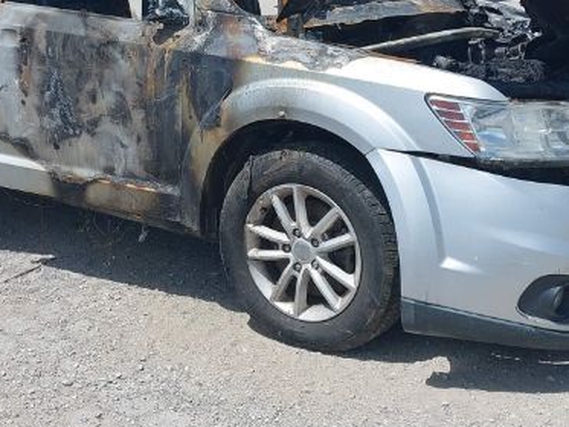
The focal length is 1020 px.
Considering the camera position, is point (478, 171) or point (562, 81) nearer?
point (478, 171)

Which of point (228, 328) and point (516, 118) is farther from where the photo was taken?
point (228, 328)

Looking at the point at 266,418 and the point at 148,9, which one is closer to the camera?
the point at 266,418

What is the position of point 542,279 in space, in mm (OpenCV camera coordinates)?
(864, 219, 3506)

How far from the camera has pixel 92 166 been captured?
4428 millimetres

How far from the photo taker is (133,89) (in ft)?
13.9

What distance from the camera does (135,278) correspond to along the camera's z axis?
4736 mm

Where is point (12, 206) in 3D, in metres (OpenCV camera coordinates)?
(-1.55, -0.04, 5.79)

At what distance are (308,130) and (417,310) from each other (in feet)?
2.61

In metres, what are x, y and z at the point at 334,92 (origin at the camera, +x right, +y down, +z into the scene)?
(0.18, -0.44, 3.70)

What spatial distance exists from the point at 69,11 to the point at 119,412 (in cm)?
185

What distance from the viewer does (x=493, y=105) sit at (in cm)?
353

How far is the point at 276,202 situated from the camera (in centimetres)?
391

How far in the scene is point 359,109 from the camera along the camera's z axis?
144 inches

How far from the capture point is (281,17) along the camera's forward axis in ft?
14.0

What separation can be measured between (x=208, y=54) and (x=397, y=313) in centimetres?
124

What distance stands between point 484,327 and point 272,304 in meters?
0.85

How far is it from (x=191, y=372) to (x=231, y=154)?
0.87 meters

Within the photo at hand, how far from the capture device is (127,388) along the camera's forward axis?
12.3 ft

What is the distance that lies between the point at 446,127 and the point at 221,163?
1002 mm

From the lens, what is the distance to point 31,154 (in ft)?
15.1
